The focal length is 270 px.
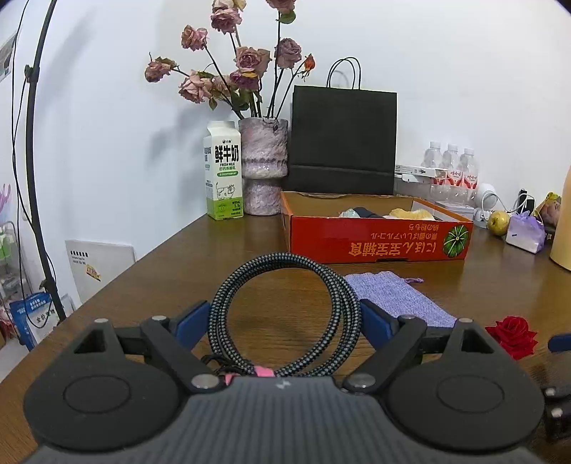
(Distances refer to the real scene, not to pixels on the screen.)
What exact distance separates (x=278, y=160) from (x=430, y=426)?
61.3 cm

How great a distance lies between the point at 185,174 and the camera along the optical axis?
75.6 centimetres

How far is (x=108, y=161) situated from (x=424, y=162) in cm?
102.7

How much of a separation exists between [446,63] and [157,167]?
96.4 centimetres

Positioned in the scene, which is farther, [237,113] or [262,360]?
[237,113]

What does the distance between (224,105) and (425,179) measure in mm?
575

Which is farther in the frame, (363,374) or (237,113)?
(237,113)

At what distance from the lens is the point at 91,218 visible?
839 mm

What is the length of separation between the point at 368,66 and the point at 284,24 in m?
0.271

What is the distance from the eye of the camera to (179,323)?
4.26 inches

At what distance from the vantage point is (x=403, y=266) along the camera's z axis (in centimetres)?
37.3

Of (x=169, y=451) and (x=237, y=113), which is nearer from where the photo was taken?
(x=169, y=451)

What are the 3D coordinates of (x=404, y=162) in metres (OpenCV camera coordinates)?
(0.343, -0.213, 0.683)

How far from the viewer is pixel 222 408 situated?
4.9cm

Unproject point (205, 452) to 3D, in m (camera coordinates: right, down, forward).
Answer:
(-0.015, 0.039, 0.035)

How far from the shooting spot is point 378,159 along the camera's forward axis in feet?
1.902

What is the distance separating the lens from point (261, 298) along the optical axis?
292 mm

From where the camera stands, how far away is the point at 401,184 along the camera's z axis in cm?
60.4

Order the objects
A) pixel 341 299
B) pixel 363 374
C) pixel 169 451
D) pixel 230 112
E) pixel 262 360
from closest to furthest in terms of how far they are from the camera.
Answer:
pixel 169 451 < pixel 363 374 < pixel 341 299 < pixel 262 360 < pixel 230 112

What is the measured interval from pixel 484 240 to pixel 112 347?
701 mm

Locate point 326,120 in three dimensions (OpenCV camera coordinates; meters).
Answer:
(0.098, -0.274, 0.572)

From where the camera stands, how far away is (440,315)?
242 mm

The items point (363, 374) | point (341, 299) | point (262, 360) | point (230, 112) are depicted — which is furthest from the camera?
point (230, 112)
